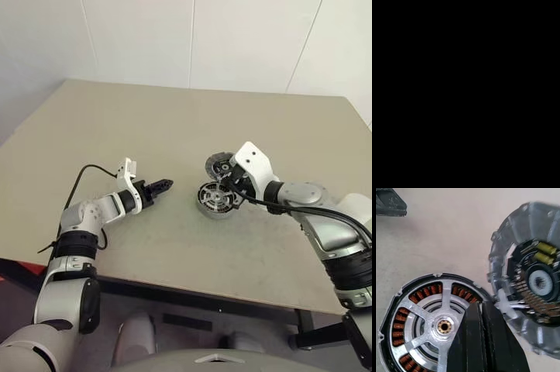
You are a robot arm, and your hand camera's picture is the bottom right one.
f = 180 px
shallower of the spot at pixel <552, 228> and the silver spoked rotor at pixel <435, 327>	spot at pixel <552, 228>
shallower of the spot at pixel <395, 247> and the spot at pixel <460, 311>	spot at pixel <460, 311>
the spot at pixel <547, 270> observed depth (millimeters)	94
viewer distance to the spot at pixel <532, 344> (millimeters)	103
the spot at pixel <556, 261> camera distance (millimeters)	89
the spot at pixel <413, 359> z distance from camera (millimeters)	103
